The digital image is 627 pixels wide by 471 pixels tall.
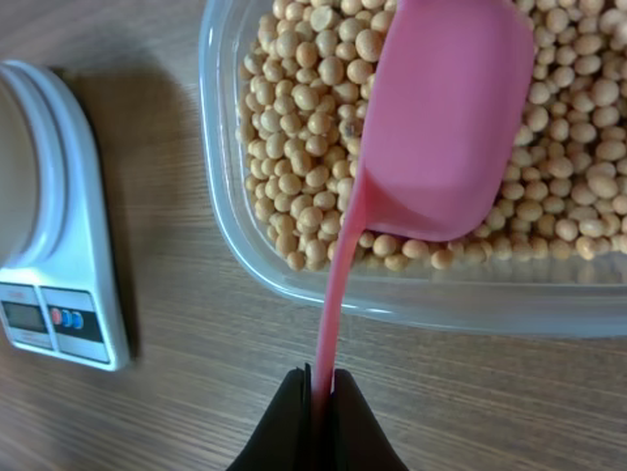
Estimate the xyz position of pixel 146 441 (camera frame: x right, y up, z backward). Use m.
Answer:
(-0.122, -0.151, -0.310)

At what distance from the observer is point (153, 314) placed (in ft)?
0.939

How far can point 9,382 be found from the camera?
1.357 feet

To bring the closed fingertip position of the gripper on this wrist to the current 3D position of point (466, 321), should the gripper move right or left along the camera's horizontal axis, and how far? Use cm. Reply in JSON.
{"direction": "right", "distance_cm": 4.0}

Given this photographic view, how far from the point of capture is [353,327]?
0.208 metres

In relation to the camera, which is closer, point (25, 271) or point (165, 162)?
point (165, 162)

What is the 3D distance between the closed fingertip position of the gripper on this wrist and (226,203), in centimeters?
7.5

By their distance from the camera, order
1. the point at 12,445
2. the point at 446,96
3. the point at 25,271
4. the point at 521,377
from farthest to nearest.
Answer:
the point at 12,445 → the point at 25,271 → the point at 521,377 → the point at 446,96

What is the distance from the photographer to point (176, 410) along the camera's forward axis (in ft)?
0.942

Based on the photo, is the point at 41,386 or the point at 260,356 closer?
the point at 260,356

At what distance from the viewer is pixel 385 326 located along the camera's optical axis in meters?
0.199

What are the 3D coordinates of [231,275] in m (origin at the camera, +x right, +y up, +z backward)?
(-0.047, -0.023, -0.244)

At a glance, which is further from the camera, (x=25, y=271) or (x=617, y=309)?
(x=25, y=271)

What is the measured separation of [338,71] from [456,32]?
38mm

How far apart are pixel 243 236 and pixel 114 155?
0.186 m

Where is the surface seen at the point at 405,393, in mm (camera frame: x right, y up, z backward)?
(43, -74, -198)

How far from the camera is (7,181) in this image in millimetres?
236

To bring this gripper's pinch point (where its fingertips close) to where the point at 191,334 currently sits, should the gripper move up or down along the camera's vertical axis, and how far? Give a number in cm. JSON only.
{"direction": "down", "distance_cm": 2.8}

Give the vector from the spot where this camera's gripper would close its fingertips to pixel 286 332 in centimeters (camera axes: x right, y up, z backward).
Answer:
(-1.6, -1.8, -13.5)

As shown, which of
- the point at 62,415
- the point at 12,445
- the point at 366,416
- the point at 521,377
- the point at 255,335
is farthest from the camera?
the point at 12,445

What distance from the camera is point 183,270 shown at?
265 mm

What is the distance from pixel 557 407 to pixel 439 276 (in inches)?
3.73

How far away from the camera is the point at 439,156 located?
96 mm

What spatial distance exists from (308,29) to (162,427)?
28.1cm

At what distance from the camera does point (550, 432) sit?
0.168m

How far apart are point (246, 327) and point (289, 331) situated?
30mm
